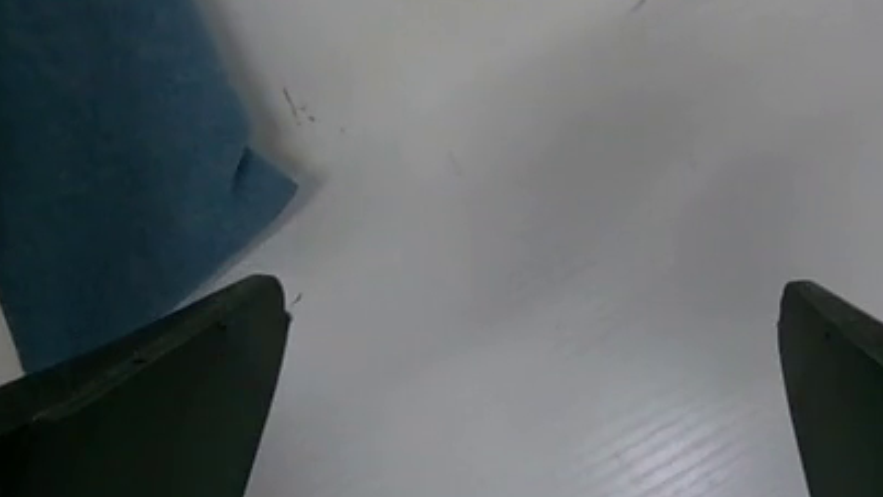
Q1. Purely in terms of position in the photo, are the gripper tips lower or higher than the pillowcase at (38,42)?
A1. lower

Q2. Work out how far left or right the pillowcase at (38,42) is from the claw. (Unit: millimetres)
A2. 134 millimetres to the left

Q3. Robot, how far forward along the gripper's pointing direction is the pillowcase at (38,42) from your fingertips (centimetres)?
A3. ~9.4 centimetres

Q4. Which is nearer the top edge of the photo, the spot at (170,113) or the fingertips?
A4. the spot at (170,113)

